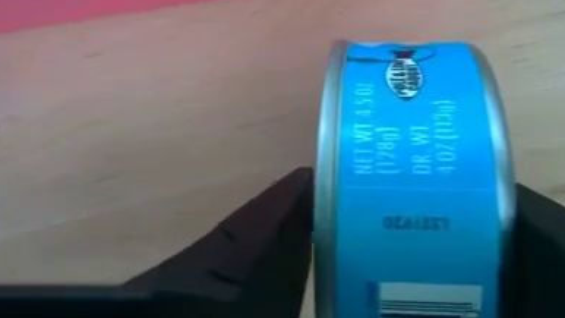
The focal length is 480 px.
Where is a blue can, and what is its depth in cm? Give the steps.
Location: (419, 156)
Edges: (315, 201), (514, 201)
Span in pixels = 514 - 315 = 199 px
Real span ~ 3.4 cm
Depth = focal length * real span / span in pixels = 480 * 3.4 / 199 = 8.2 cm
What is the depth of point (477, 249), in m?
0.079
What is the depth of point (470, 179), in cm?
8.2
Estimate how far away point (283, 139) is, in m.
0.169
